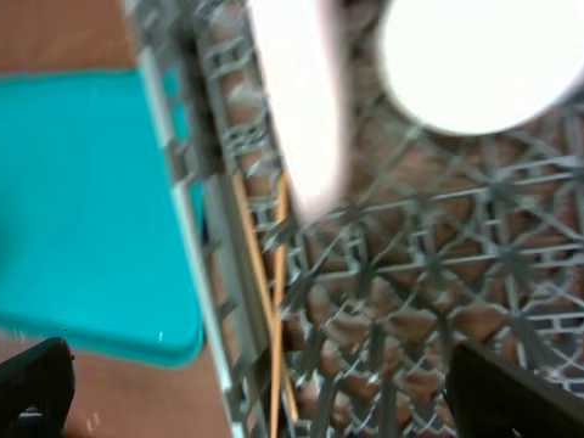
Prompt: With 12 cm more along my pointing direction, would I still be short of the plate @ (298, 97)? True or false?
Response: False.

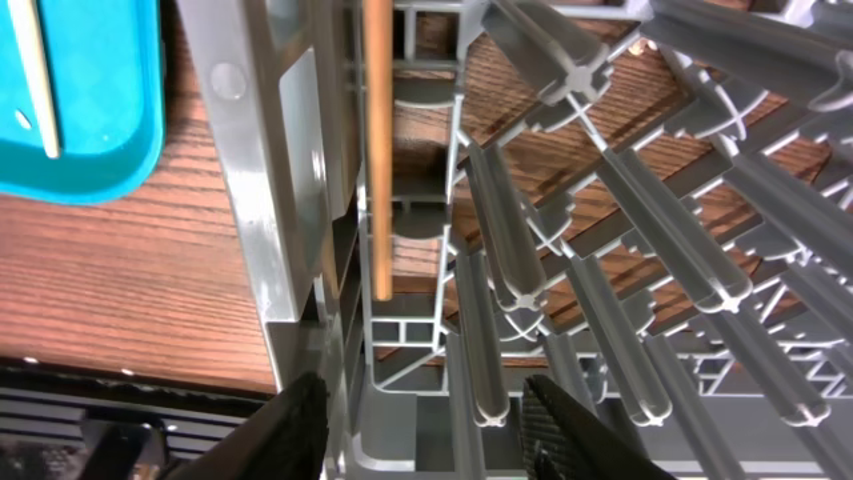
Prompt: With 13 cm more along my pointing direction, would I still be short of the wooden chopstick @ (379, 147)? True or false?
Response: False.

